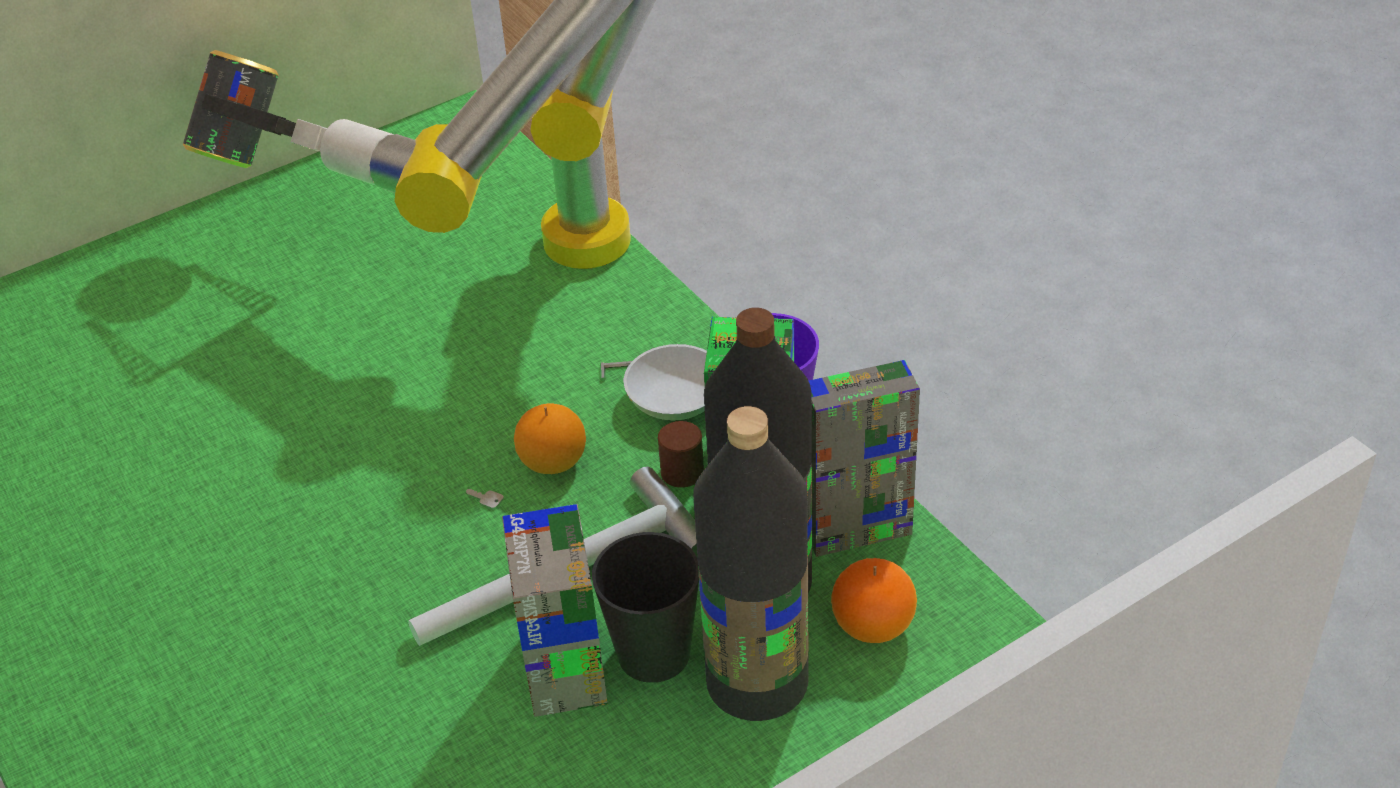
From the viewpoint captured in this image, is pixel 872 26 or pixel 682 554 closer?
pixel 682 554

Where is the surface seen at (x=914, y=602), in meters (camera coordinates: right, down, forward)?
(0.184, 0.179, 1.544)

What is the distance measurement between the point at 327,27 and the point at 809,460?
0.894 meters

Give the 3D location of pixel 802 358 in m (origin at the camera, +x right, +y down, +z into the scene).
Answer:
(0.100, -0.035, 1.750)

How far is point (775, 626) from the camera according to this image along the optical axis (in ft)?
4.701

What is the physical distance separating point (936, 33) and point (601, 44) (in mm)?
2048

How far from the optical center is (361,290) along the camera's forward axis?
1952 millimetres

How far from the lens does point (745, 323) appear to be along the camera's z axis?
4.632ft

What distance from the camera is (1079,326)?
3027mm

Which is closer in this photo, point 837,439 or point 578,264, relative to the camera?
point 837,439

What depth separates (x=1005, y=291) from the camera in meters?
3.101

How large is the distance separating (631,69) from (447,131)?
1960 millimetres

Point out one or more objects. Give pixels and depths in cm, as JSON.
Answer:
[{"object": "hammer", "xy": [499, 590], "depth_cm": 160.1}, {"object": "key", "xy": [487, 498], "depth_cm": 171.2}]

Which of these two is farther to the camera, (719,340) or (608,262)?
(608,262)

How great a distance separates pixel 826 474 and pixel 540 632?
0.294 metres

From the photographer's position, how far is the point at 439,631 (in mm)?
1581

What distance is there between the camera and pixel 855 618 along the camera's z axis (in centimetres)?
153.0

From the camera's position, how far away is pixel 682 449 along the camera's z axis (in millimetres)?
1681
